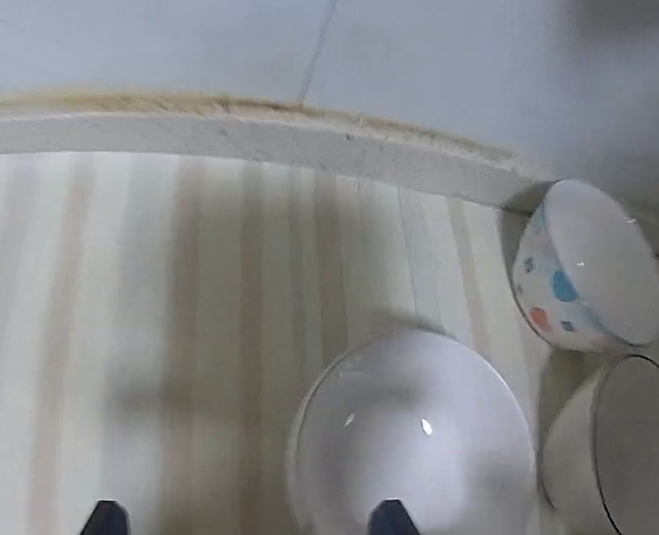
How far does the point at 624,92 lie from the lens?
296mm

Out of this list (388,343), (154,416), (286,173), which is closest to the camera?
(154,416)

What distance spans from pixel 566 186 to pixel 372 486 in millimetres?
250

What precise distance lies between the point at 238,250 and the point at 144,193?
0.228 feet

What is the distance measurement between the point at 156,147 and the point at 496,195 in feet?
0.820

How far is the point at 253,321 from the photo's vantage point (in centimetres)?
26.7

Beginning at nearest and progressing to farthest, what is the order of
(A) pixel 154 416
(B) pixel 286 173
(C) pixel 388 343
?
1. (A) pixel 154 416
2. (C) pixel 388 343
3. (B) pixel 286 173

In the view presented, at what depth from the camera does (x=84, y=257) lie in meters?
0.255

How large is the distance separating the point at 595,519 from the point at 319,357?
0.195 m

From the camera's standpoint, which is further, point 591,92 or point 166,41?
point 591,92

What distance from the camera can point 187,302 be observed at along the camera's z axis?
26.0 centimetres

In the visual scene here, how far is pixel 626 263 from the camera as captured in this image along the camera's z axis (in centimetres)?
31.8

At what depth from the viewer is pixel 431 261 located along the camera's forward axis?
32.7cm

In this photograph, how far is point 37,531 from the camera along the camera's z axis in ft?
0.585

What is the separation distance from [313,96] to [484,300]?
6.84 inches

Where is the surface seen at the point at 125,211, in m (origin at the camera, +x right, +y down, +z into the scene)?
(-0.119, -0.037, 0.277)

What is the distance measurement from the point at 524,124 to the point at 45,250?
33.1cm

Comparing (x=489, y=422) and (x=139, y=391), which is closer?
(x=139, y=391)

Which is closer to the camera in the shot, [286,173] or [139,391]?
[139,391]

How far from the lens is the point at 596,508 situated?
23.2 cm

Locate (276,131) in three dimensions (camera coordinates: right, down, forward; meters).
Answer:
(-0.031, -0.089, 0.312)

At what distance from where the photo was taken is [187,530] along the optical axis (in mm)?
203

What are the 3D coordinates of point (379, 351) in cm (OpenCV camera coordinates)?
(2.8, 4.5, 26.6)
